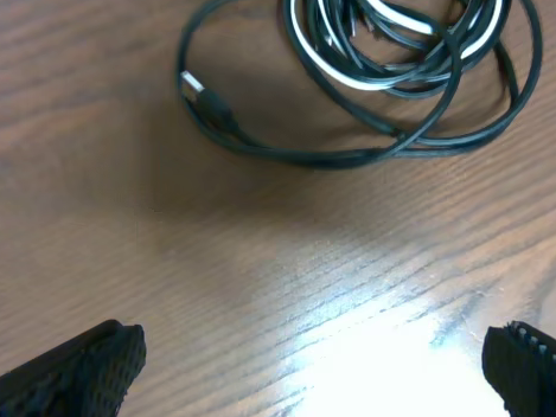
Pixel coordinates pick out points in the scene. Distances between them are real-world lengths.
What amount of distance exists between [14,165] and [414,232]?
211 millimetres

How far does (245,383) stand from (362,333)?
0.065 m

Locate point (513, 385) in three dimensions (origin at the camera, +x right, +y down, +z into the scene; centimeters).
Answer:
(5.1, 3.8, 7.7)

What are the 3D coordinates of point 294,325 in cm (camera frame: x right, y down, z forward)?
(0.9, 6.1, 20.0)

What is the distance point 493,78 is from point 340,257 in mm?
129

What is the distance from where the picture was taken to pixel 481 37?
0.186 m

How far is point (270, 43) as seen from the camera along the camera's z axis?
0.678ft

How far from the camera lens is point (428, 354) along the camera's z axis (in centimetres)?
19.5

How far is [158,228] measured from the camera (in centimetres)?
20.6

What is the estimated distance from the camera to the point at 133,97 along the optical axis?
210mm

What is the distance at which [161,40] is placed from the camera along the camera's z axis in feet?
0.689

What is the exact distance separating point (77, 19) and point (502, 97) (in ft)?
0.759

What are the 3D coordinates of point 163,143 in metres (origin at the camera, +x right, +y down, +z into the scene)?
(-0.059, -0.034, 0.208)

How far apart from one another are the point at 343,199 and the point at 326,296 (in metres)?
0.051

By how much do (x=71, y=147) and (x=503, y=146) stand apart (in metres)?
0.229

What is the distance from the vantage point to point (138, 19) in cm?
21.1

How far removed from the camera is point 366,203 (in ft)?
0.656

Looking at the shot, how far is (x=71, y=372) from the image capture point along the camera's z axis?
0.238ft
